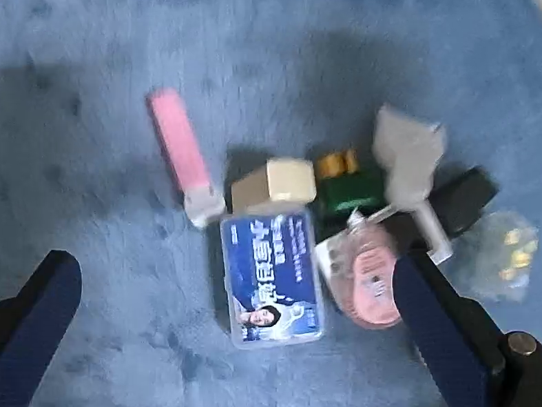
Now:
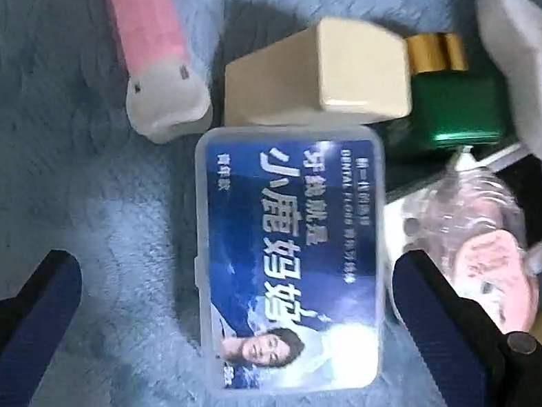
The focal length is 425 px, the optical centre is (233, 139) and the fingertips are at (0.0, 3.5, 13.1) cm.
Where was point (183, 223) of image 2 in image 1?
[216, 264]
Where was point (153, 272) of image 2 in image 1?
[203, 295]
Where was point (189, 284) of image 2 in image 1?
[222, 299]
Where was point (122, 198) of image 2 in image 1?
[183, 256]
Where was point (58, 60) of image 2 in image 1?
[140, 185]
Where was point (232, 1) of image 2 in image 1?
[231, 150]
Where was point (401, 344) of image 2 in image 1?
[347, 321]
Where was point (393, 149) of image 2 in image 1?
[323, 217]
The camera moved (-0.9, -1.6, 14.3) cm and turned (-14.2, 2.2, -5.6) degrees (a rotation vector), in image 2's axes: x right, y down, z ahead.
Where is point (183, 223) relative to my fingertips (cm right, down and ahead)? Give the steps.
Match in image 1: (216, 264)
Lens distortion: too large to triangulate
Estimated depth ~ 14.8 cm
Right of the camera = (x - centre x) * depth / focal length = (183 - 233) * 14.8 / 425 = -1.7 cm
Down from the camera = (y - centre y) * depth / focal length = (223 - 139) * 14.8 / 425 = 2.9 cm
Offset = (right, down, depth) - fingertips = (-1.7, 2.9, 14.8) - (0.0, 3.5, 13.1) = (-1.7, -0.6, 1.7) cm
If I closed now, would that point be between the fingertips? no
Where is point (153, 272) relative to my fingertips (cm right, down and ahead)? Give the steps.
Match in image 1: (203, 295)
Lens distortion: too large to triangulate
Estimated depth ~ 14.6 cm
Right of the camera ~ -2.9 cm
Down from the camera ~ 4.8 cm
Offset = (right, down, depth) - fingertips = (-2.9, 4.8, 14.6) - (0.0, 3.5, 13.1) = (-2.9, 1.3, 1.5) cm
If I closed now, would that point be between the fingertips? maybe
